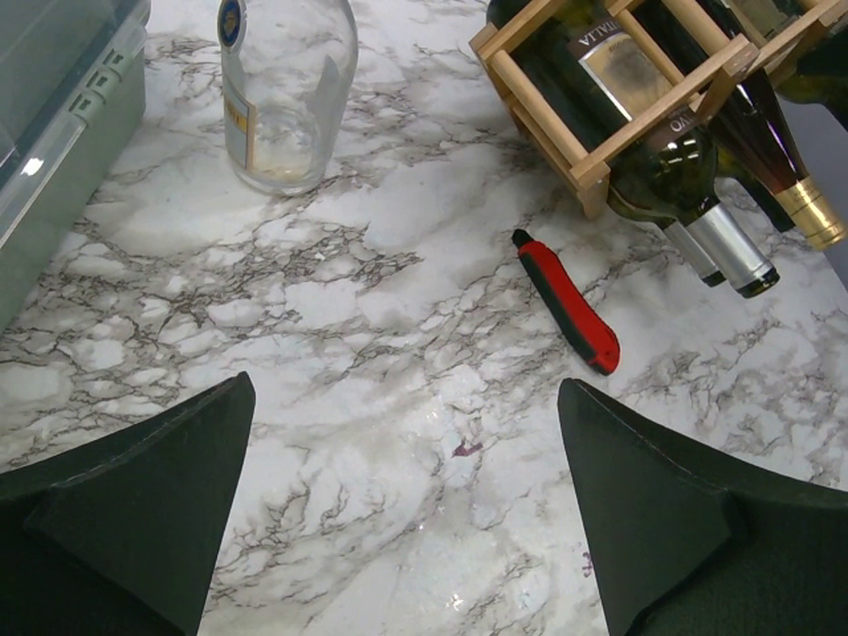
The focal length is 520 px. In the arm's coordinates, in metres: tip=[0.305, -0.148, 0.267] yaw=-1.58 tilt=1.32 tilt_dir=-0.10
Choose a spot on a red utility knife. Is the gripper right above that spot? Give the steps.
Red utility knife: at (584, 330)
Spot straight below the gripper: (305, 492)
Offset right in the image ≈ 0.235 m
Offset up in the image ≈ 0.147 m
Image right, in the arm's axes = (cos(yaw), sin(yaw)) = (cos(-1.58), sin(-1.58)) = (-0.009, -1.000)
Image up, in the arm's axes = (-sin(yaw), cos(yaw)) = (1.000, -0.009)
Move = offset right · image right + offset up · image up = 0.235 · (-0.009, -1.000) + 0.147 · (1.000, -0.009) = (0.145, -0.236) m
New position = tip + move = (0.305, -0.148) + (0.145, -0.236) = (0.450, -0.384) m
Distance to move = √(0.145² + (-0.236)²) = 0.277 m
Lined up (within 0.02 m)? 0.277 ≥ 0.02, so no
